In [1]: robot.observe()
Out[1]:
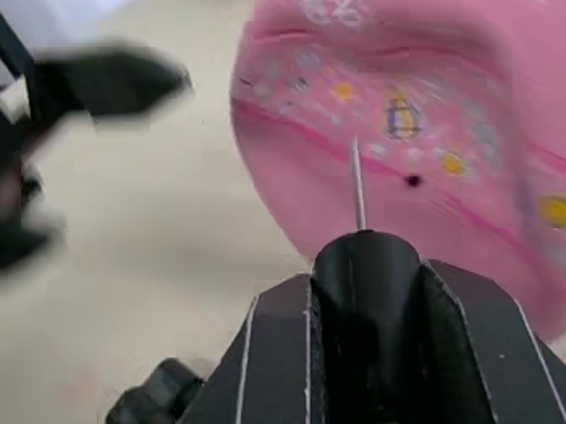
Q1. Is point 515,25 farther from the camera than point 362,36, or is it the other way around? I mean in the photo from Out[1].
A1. point 362,36

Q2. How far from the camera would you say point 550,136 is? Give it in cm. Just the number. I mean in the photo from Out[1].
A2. 18.8

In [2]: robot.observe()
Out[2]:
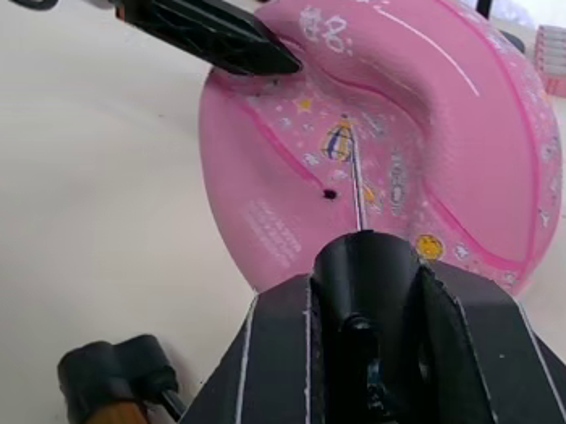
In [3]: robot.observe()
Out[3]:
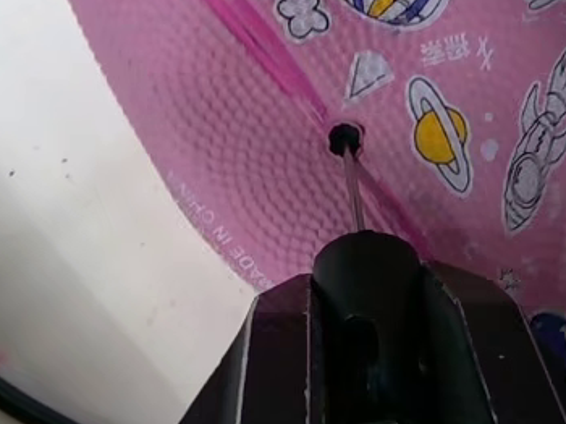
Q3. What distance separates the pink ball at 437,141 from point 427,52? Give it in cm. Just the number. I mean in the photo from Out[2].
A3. 3.5

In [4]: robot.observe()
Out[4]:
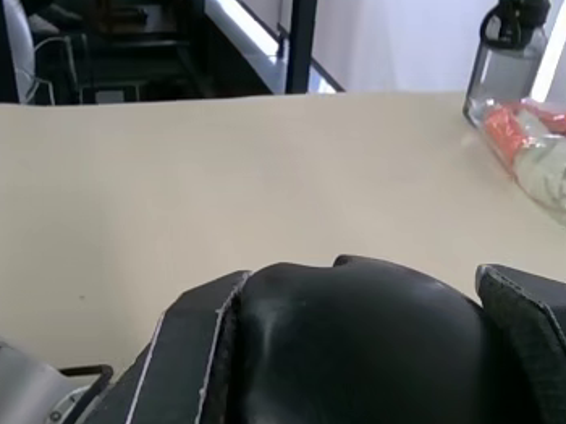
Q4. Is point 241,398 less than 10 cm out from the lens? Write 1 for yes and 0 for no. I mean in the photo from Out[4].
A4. 1

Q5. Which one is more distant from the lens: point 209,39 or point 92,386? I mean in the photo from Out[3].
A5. point 92,386

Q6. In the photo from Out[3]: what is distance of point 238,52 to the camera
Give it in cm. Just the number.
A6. 11.1

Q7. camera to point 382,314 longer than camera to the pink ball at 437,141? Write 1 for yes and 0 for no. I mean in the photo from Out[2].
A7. 0

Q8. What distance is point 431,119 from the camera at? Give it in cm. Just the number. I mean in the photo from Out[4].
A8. 86.8

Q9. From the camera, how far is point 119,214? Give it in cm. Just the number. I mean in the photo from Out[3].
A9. 18.9

